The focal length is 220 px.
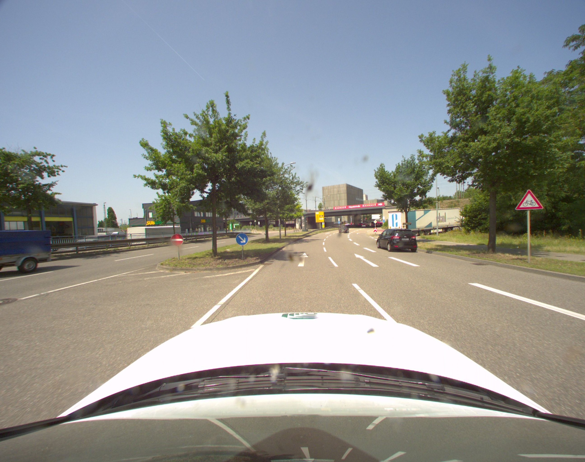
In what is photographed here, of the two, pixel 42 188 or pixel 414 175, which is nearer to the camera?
pixel 42 188

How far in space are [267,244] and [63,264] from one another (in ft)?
42.8

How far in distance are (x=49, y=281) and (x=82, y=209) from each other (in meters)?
31.0

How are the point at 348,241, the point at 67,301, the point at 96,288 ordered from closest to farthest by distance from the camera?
the point at 67,301 → the point at 96,288 → the point at 348,241

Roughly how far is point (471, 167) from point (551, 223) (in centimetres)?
1837

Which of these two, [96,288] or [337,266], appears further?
[337,266]

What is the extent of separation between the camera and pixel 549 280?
20.6 ft

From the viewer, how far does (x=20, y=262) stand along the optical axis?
338 inches

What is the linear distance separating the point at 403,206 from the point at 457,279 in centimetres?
1531

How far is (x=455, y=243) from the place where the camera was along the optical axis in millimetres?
17536

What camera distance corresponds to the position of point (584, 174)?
13232 mm

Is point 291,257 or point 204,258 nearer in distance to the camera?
point 204,258

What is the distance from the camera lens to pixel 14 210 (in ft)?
37.4

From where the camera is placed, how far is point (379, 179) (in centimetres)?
2148

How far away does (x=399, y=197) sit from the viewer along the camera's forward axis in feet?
62.8

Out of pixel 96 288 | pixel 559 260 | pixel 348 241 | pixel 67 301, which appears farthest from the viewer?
pixel 348 241

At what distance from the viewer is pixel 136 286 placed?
6.25m

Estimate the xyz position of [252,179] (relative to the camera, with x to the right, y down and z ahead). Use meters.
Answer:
(-2.07, -2.29, 10.19)

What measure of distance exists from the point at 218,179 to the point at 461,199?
2450 inches

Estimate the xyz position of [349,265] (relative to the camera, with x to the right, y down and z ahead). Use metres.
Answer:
(2.25, 1.52, 9.34)

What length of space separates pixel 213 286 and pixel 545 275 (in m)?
10.3

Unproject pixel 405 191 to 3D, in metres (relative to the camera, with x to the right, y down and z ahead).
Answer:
(9.53, -3.30, 19.08)

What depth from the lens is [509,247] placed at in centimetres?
1325
